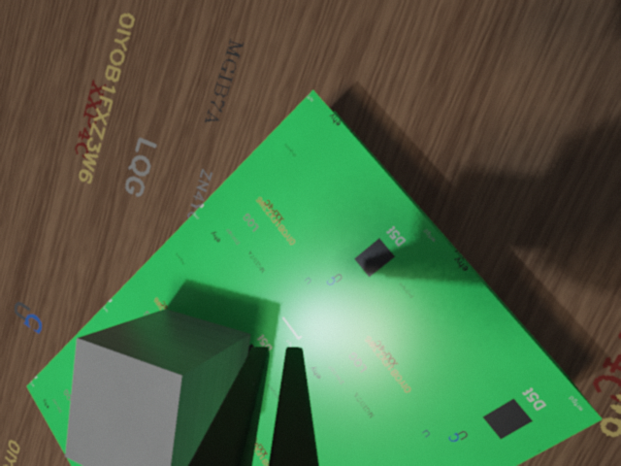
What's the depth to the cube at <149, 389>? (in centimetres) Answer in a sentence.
In this image, the depth of the cube at <149, 389> is roughly 14.0 centimetres.
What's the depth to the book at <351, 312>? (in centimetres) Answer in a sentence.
In this image, the depth of the book at <351, 312> is roughly 16.6 centimetres.
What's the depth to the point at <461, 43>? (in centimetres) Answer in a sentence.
In this image, the depth of the point at <461, 43> is roughly 18.0 centimetres.
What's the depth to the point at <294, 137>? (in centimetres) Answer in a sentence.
In this image, the depth of the point at <294, 137> is roughly 17.1 centimetres.
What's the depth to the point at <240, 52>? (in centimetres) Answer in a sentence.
In this image, the depth of the point at <240, 52> is roughly 21.8 centimetres.
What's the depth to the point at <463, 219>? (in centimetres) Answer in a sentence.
In this image, the depth of the point at <463, 219> is roughly 18.2 centimetres.
